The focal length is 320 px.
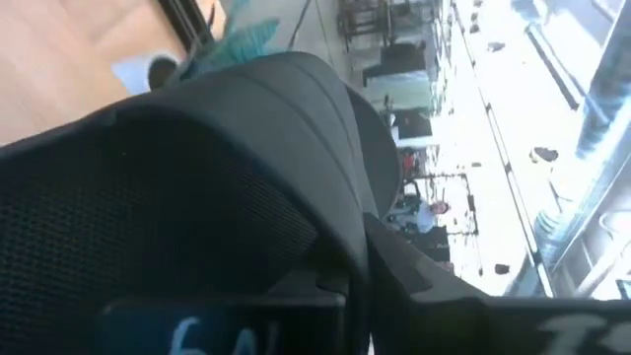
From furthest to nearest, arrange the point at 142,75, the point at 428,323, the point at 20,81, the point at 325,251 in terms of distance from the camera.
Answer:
the point at 142,75 → the point at 20,81 → the point at 325,251 → the point at 428,323

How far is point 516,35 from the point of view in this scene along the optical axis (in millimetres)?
3742

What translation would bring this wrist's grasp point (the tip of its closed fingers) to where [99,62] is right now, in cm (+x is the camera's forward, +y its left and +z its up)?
(14.4, 18.1, 11.0)

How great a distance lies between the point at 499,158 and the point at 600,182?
107.8 cm

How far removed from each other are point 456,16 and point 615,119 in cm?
238.2

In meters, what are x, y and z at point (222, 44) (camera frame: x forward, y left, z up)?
(0.377, 0.107, 0.157)

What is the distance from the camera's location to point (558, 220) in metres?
3.245

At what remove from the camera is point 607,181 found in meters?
2.773

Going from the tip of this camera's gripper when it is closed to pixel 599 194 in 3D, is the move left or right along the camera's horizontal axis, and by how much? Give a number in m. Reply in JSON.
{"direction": "right", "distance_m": 2.585}

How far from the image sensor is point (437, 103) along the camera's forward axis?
407.8cm

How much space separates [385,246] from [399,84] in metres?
4.556

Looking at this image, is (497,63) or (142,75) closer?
(142,75)

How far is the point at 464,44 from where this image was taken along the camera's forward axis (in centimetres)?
404.4

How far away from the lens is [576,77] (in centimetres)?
306.0

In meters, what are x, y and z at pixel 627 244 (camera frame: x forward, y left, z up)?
(2.767, -2.745, -0.581)

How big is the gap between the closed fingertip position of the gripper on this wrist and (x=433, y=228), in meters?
4.096

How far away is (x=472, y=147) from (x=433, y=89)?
906 millimetres

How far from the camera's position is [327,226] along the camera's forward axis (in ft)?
0.247

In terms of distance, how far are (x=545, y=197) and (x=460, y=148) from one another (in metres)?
1.043

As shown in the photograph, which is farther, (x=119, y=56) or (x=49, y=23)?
(x=119, y=56)

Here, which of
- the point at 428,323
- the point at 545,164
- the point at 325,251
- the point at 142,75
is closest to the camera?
the point at 428,323

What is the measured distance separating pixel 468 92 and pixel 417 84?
638 mm

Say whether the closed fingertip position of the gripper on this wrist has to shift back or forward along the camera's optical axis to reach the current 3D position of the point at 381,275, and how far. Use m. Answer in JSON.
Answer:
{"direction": "back", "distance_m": 0.040}

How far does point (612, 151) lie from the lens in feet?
8.407

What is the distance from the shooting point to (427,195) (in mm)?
3942

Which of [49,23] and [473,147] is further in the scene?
[473,147]

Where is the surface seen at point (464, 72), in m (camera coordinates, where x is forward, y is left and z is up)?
(4.010, -1.916, 1.323)
